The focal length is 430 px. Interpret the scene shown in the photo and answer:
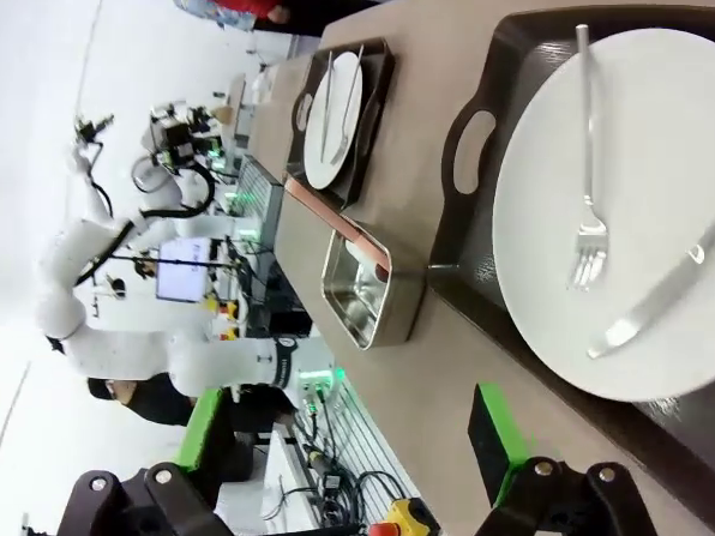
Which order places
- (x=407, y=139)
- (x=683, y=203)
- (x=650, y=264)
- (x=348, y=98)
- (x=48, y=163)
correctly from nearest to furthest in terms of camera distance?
(x=683, y=203) < (x=650, y=264) < (x=407, y=139) < (x=348, y=98) < (x=48, y=163)

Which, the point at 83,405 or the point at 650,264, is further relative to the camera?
the point at 83,405

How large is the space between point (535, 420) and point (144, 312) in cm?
350.7

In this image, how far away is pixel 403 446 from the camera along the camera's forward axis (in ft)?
1.631

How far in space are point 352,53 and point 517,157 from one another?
1.592 feet

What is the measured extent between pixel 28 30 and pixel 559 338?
5126 mm

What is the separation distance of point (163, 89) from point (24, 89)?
61.35 inches

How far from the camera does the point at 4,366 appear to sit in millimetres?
2846

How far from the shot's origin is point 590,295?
282mm

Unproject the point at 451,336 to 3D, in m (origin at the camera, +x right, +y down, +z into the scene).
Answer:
(0.098, 0.071, 0.441)

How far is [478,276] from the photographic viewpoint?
1.353ft

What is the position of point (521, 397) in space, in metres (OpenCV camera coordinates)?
(0.141, 0.111, 0.344)

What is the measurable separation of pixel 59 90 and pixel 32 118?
0.392 m

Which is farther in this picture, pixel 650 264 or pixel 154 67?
pixel 154 67

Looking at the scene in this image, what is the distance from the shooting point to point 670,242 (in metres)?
0.225

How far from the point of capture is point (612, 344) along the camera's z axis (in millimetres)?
257

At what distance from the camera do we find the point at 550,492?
8.3cm

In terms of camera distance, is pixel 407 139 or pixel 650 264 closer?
pixel 650 264

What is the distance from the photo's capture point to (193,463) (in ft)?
0.330

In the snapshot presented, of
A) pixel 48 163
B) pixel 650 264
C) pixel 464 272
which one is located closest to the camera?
pixel 650 264

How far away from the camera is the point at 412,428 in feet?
1.591

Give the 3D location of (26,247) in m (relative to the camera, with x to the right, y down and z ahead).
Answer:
(-3.496, -0.241, 3.649)

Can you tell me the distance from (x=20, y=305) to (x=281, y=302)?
12.033ft
